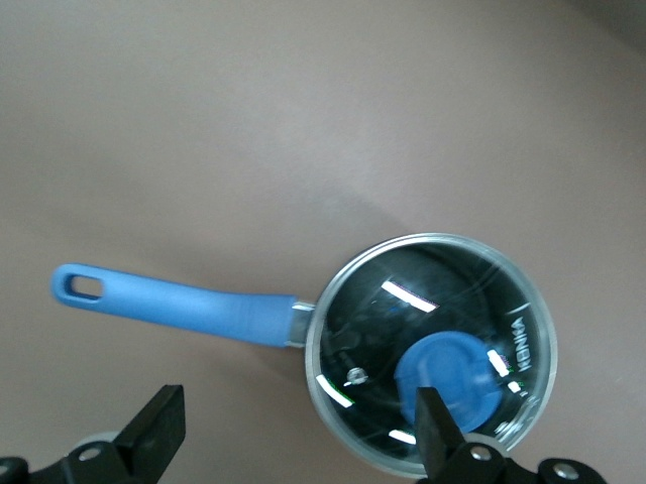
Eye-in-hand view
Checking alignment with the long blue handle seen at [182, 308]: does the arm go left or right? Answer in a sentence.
To line up with the long blue handle seen at [182, 308], the gripper must shift left.
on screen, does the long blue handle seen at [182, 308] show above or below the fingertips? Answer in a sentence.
The long blue handle seen at [182, 308] appears above the fingertips in the image.
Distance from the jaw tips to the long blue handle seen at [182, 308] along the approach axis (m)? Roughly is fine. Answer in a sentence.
The axial distance from the jaws to the long blue handle seen at [182, 308] is 0.10m.
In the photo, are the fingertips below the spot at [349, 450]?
No.
